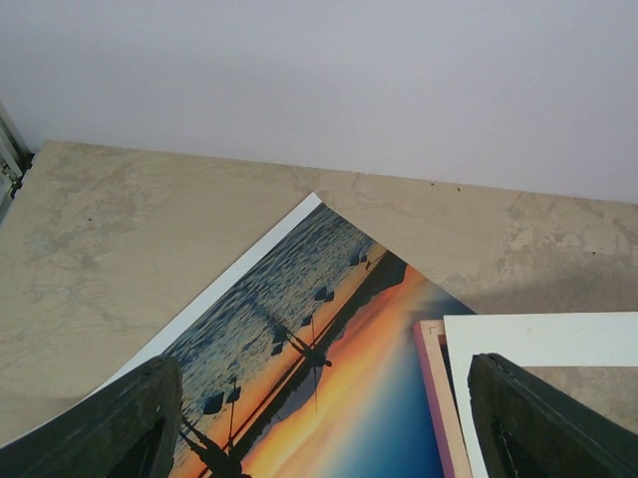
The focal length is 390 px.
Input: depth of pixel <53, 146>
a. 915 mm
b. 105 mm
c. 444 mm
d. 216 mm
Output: c
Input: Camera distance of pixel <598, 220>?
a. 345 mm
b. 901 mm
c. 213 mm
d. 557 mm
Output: d
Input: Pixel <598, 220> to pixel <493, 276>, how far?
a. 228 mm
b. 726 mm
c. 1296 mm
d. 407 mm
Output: a
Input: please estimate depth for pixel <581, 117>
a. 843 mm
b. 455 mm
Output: b
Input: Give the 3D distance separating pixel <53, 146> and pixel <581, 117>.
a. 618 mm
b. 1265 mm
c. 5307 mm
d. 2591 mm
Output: a
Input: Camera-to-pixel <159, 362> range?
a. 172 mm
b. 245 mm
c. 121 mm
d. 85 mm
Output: d
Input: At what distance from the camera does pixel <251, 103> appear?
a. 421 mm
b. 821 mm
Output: a
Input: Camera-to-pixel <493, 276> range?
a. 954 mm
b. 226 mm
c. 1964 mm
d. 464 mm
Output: d
